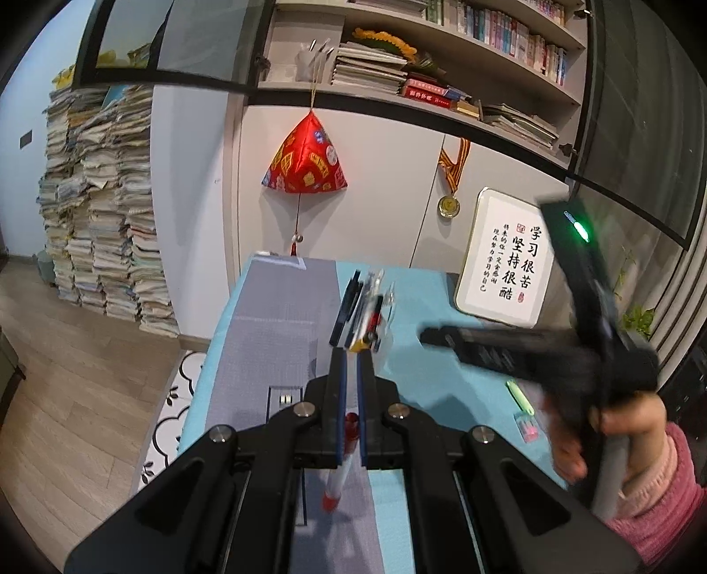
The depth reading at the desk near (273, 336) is 35.6 centimetres.
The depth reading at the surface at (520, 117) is 66.1 centimetres.
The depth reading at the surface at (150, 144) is 48.1 centimetres.
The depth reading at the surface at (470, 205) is 72.0 centimetres.
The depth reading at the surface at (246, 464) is 6.0 centimetres.
